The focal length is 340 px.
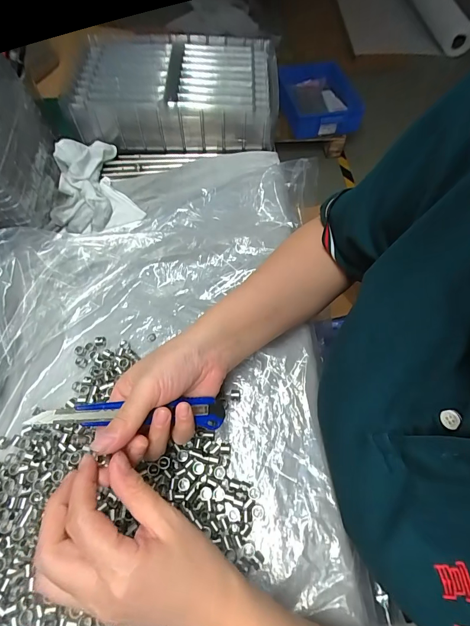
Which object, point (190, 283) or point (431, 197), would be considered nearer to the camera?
point (431, 197)

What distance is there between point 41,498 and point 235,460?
16.8 centimetres

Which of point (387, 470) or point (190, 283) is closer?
point (387, 470)

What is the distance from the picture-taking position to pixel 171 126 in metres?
0.466

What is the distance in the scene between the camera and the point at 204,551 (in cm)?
21.8

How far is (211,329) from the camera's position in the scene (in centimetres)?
28.9

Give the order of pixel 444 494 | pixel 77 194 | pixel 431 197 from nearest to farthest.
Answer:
pixel 444 494 < pixel 431 197 < pixel 77 194

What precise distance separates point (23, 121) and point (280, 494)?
19.01 inches

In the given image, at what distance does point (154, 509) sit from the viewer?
0.216 meters

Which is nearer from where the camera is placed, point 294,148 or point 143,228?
point 143,228

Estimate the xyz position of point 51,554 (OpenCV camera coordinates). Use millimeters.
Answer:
(-104, 137, 193)

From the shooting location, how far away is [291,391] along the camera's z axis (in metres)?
0.337

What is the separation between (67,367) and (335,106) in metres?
2.014

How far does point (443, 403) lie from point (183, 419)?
0.571 feet

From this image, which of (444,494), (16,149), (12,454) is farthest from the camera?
(16,149)

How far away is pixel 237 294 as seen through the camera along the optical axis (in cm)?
31.7

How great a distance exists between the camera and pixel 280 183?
0.459m

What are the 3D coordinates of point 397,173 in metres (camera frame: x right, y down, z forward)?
(0.113, -0.098, 0.237)

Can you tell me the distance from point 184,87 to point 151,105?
0.069m

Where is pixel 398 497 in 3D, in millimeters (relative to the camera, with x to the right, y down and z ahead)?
(104, 117, 216)

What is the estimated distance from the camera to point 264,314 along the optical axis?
0.316 m

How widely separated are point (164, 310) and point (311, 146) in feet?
5.128

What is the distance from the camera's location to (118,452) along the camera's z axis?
227 mm
